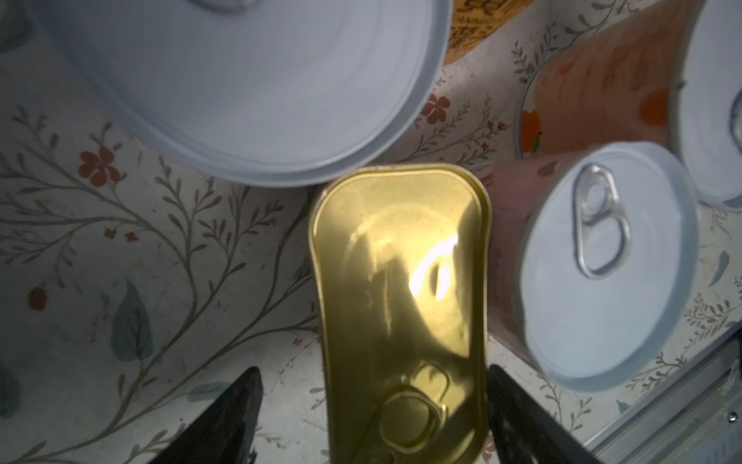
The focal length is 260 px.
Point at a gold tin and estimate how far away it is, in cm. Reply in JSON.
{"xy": [400, 221], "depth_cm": 7.4}
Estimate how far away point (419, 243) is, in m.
0.076
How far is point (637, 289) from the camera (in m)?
0.088
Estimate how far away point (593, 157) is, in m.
0.074
